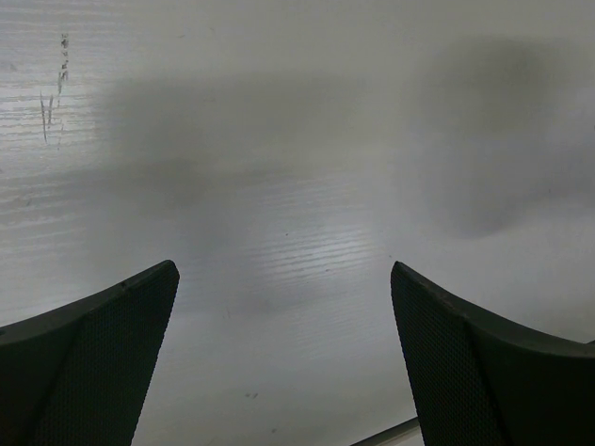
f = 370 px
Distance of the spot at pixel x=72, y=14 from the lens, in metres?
0.163 m.
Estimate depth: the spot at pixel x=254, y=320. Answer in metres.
0.239 m.
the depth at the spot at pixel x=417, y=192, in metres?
0.268 m.
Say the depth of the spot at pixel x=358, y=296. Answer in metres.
0.269 m.
